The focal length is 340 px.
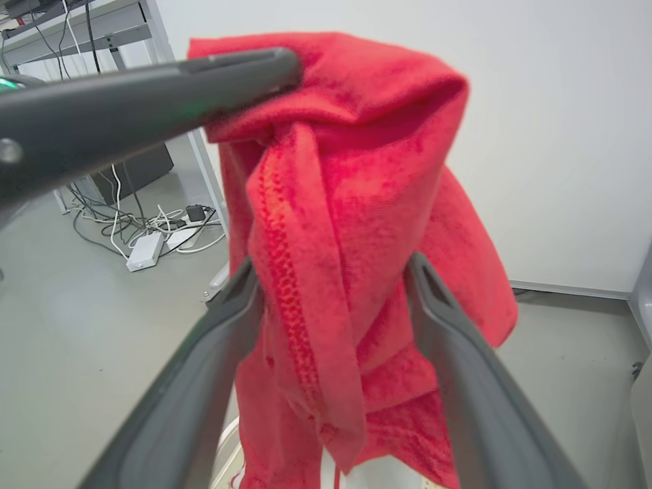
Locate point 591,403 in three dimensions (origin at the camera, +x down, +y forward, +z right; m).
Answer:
(0.277, 0.545, 0.461)

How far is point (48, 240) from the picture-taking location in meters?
1.550

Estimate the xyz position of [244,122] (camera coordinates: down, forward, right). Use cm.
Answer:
(-2.9, 8.0, -2.0)

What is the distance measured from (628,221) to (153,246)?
1361mm

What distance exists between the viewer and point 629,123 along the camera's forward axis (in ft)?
1.563

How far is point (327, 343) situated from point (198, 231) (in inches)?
52.61

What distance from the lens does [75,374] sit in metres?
0.819

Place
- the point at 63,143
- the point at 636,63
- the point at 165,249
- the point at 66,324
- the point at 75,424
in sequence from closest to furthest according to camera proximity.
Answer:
1. the point at 63,143
2. the point at 636,63
3. the point at 75,424
4. the point at 66,324
5. the point at 165,249

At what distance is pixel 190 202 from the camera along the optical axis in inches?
65.14

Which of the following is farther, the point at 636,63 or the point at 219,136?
the point at 636,63

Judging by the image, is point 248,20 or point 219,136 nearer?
point 219,136

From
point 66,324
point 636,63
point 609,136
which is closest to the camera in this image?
point 636,63

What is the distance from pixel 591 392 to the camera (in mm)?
559

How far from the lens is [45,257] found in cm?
139.9

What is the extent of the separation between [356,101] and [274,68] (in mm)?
22

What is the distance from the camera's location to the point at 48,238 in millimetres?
1564

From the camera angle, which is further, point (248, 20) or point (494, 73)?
point (248, 20)

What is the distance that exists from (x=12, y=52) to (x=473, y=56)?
150.5 centimetres

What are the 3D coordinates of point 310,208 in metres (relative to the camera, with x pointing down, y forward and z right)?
(-0.008, 0.076, -0.004)

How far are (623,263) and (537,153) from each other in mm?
286

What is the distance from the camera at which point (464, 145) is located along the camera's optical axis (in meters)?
0.591

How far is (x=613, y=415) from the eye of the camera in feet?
1.701

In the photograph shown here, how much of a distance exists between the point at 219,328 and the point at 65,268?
1558 mm
